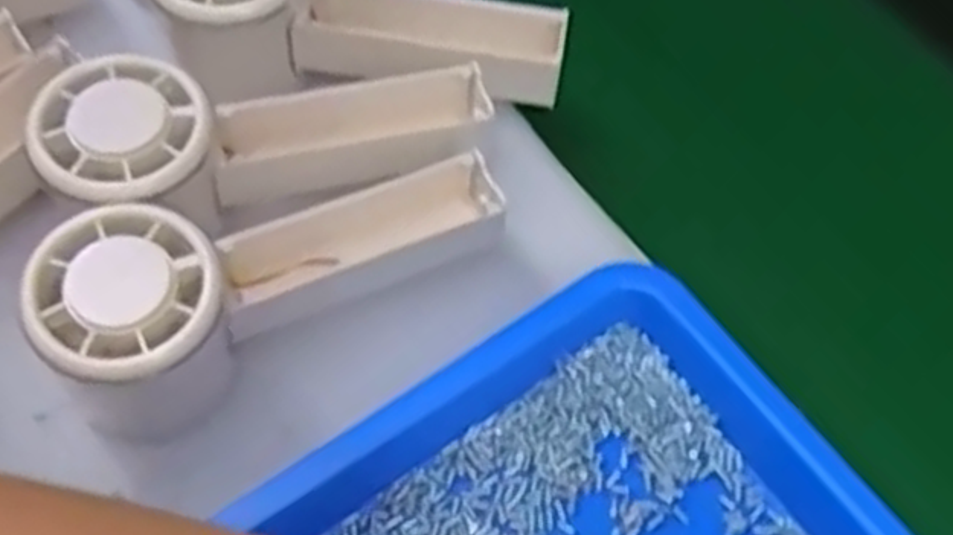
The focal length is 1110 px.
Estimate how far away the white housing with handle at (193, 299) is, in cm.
36.6
